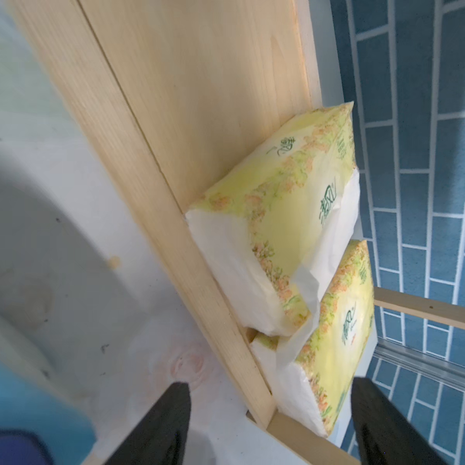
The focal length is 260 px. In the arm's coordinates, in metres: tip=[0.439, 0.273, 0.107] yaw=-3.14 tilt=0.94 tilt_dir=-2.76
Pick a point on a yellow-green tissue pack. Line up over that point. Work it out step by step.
Yellow-green tissue pack: at (272, 221)
Where the gripper would land: (145, 318)
Offset right in the picture ≈ 0.032 m
Offset up in the picture ≈ 0.054 m
Picture right, in the arm's axes = (cos(yaw), sin(yaw)) = (cos(-3.14), sin(-3.14)) = (-1.000, -0.002)
Picture up, in the arm's axes = (-sin(yaw), cos(yaw)) = (0.002, -1.000)
Move = offset right × picture right + offset up × picture up = 0.032 × (-1.000, -0.002) + 0.054 × (0.002, -1.000) = (-0.032, -0.054) m
Goal = tip + move = (0.439, 0.273) + (-0.032, -0.054) = (0.407, 0.219) m
Distance to move = √((-0.032)² + (-0.054)²) = 0.063 m
Lined up before moving (within 0.02 m)? 0.063 ≥ 0.02, so no
